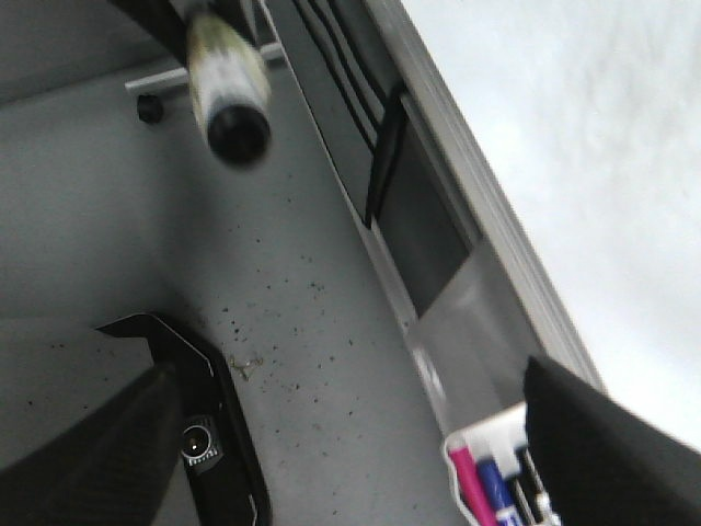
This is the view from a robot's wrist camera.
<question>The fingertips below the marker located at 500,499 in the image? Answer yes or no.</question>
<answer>No.</answer>
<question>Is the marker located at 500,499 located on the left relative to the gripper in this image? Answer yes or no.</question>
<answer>No</answer>
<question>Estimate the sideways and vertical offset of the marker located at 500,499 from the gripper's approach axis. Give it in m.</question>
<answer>The gripper should go 0.103 metres right and 0.222 metres down.</answer>
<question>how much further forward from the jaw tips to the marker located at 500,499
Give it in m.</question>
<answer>I'd say 0.191 metres.</answer>
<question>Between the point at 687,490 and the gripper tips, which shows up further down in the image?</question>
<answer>The point at 687,490 is further down in the image.</answer>
